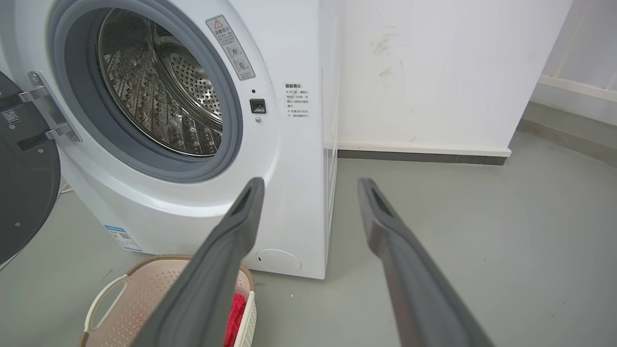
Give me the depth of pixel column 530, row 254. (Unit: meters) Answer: Looks like 0.637 m.
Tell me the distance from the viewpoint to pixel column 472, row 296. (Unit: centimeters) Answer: The depth is 56.4 cm.
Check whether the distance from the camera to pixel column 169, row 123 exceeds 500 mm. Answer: Yes
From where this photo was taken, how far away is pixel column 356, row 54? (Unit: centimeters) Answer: 81.6 cm or so.
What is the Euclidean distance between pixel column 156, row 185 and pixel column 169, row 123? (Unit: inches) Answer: About 11.1 in apart.
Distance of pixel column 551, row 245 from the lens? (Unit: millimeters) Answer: It's 654 mm away.
